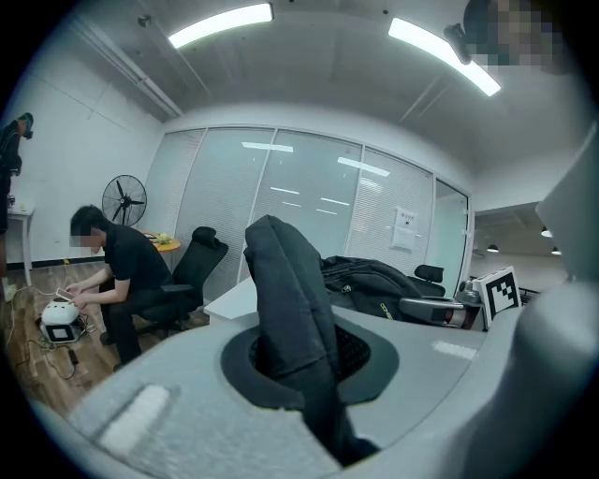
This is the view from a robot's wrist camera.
1. How far is the surface at <217, 243> from where the picture was taken? Roughly is fine.
about 1.2 meters
2. Report the depth value at the paper near <405, 233>. Roughly is fine.
about 1.4 meters
3. Along the camera's optical axis, how much farther is the surface at <385, 177> than the surface at <351, 325>? Roughly is fine.
about 1.4 meters
4. How far does the surface at <249, 166> lie from the point of view of this shot? Roughly is fine.
about 1.5 meters
